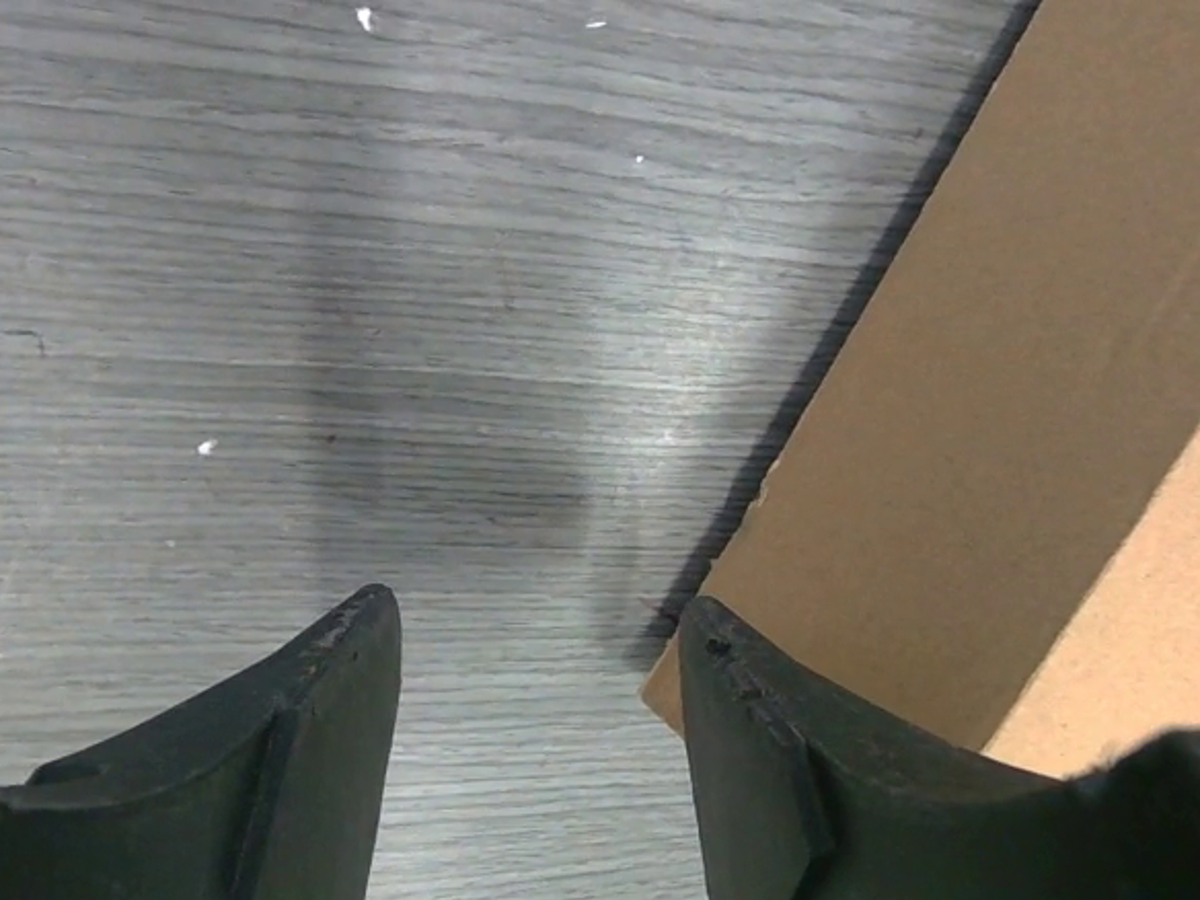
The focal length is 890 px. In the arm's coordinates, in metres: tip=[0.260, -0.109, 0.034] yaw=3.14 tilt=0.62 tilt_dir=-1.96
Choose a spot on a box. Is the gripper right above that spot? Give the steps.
Box: at (1079, 535)
Going straight down, the gripper lands at: (506, 557)
Error right in the image ≈ 0.069 m
Error up in the image ≈ 0.020 m
Image right, in the arm's axes = (cos(yaw), sin(yaw)) = (cos(3.14), sin(3.14)) = (-1.000, 0.002)
Image up, in the arm's axes = (-sin(yaw), cos(yaw)) = (-0.002, -1.000)
Move = error right * image right + error up * image up = 0.069 * (-1.000, 0.002) + 0.020 * (-0.002, -1.000) = (-0.069, -0.020) m
New position = tip + move = (0.260, -0.109) + (-0.069, -0.020) = (0.191, -0.129) m
Distance to move = sqrt((-0.069)^2 + (-0.020)^2) = 0.072 m
Lined up (within 0.02 m)? 0.072 >= 0.02, so no
